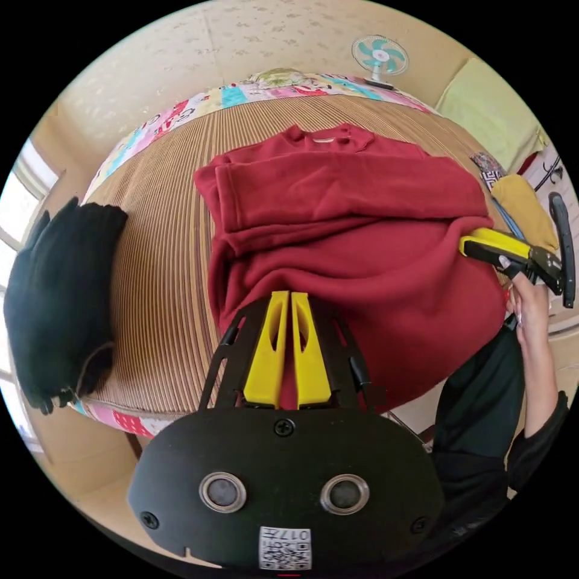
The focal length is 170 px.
Of the point at (334, 347) and the point at (206, 295), the one farther from the camera is the point at (206, 295).
The distance from the camera to the point at (170, 239) is 21.2 centimetres.
The image puts the point at (178, 287) at a depth of 18.9 centimetres.
The direct distance between the point at (178, 287) and the point at (206, 295) works out to 4.7 centimetres.
From the viewpoint of this photo, the point at (164, 250) is 20.7 centimetres away.
The straight-line distance between the point at (164, 250) and the point at (334, 347) is 26.3 centimetres.
